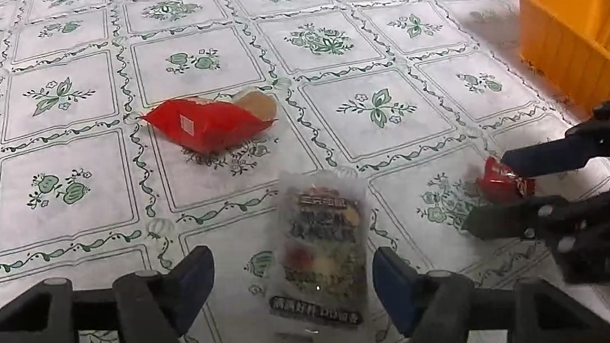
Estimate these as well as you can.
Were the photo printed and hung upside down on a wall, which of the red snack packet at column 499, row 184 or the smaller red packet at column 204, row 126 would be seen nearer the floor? the smaller red packet
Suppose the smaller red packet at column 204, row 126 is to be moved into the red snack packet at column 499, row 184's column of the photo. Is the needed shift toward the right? yes
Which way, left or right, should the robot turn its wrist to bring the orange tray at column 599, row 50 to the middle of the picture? right
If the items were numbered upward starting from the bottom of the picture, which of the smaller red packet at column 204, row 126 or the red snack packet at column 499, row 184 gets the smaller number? the red snack packet
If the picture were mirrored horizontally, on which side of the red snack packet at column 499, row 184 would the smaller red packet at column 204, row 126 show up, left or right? right
